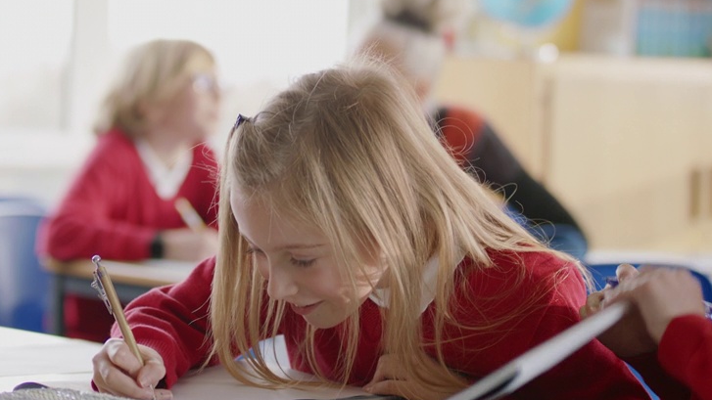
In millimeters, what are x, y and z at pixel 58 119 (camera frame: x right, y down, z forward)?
(-1101, -296, 4871)

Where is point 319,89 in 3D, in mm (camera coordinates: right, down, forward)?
(-42, -127, 1528)

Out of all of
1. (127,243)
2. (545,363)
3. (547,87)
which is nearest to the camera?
(545,363)

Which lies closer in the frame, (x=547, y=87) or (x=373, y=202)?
(x=373, y=202)

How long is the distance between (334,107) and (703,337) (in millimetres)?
487

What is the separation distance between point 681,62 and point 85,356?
4099 millimetres

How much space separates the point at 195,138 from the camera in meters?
3.73

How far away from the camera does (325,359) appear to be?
5.22ft

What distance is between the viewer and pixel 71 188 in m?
3.51

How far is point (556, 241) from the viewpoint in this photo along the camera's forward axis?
133 inches

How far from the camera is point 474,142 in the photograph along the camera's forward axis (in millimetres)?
3632

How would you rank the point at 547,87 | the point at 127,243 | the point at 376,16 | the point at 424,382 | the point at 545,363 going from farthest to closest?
1. the point at 547,87
2. the point at 376,16
3. the point at 127,243
4. the point at 424,382
5. the point at 545,363

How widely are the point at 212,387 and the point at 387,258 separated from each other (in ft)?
0.82

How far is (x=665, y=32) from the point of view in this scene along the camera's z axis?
567 centimetres

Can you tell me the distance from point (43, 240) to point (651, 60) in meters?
2.88

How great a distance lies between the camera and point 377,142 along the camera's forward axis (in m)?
1.47

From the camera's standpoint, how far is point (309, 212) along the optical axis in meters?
1.42

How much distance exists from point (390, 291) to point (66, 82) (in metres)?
3.63

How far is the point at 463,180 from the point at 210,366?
398 millimetres

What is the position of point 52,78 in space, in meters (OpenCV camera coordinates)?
(-1.11, -0.45, 4.83)

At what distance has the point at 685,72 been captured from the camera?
5324 mm

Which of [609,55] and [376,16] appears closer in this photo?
[376,16]

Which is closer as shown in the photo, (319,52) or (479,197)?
(479,197)
